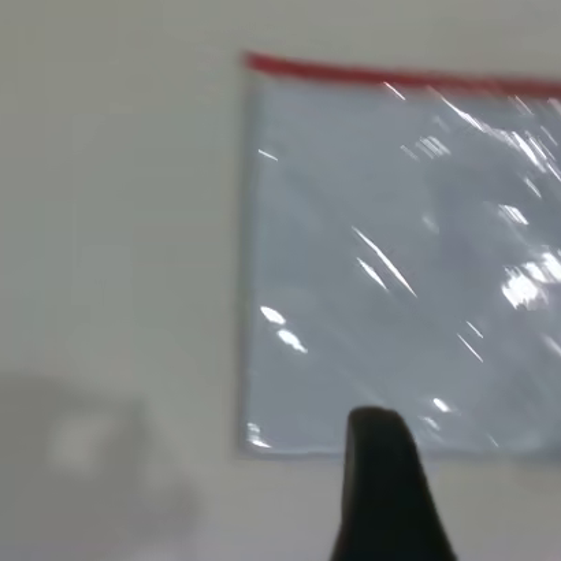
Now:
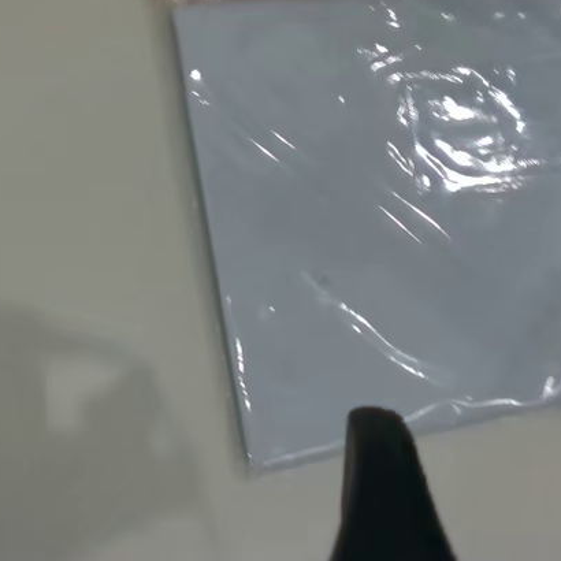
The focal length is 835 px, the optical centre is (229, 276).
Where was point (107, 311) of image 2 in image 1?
[155, 306]
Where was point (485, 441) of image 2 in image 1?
[459, 483]
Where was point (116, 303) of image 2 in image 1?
[164, 301]
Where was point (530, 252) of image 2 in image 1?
[525, 329]
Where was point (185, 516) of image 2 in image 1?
[187, 488]
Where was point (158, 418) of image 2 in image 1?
[180, 401]
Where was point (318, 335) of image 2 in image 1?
[326, 362]
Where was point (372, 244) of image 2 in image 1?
[386, 295]
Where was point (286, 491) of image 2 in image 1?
[277, 487]
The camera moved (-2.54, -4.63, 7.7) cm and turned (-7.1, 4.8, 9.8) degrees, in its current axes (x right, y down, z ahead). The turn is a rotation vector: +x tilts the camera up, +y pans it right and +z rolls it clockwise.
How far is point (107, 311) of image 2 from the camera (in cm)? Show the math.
Match in image 1: (155, 306)
Lens distortion: small
Corrected for the turn = (155, 306) rotated by (7.1, -4.8, -9.8) degrees = (81, 221)
Parallax in y = 221 - 311 = -90 px
Pixels from centre = 221 - 276 = -55 px
Depth = (focal length * move down - pixels from centre * move ahead) / parallax = (835 * (-4.63) - (-55) * 7.7) / (-90) = (-3866.05 - (-423.5)) / (-90) = -3442.55 / (-90) = 38.3 cm
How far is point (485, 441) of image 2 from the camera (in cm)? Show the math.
Match in image 1: (459, 483)
Lens distortion: small
Corrected for the turn = (459, 483) rotated by (7.1, -4.8, -9.8) degrees = (404, 339)
Parallax in y = 339 - 441 = -102 px
Pixels from centre = 339 - 276 = 63 px
Depth = (focal length * move down - pixels from centre * move ahead) / parallax = (835 * (-4.63) - 63 * 7.7) / (-102) = (-3866.05 - 485.1) / (-102) = -4351.15 / (-102) = 42.7 cm
